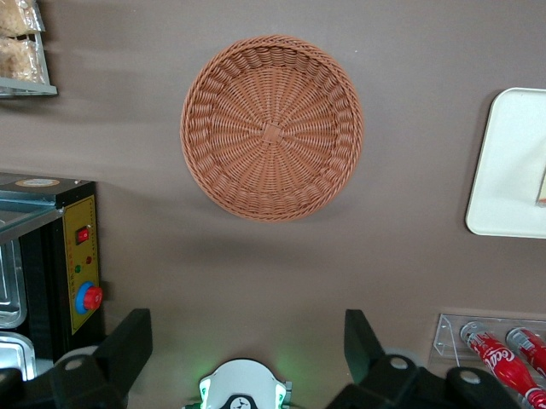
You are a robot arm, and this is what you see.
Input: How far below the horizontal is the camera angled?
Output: ~75°
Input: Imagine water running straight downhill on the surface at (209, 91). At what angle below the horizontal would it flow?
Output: ~54°
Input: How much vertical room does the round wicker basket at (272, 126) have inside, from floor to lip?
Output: ~4.6 cm
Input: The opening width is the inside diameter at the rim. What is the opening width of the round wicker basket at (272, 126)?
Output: ~27.5 cm
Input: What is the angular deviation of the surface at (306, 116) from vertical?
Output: ~88°
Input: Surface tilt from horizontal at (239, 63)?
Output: ~57°
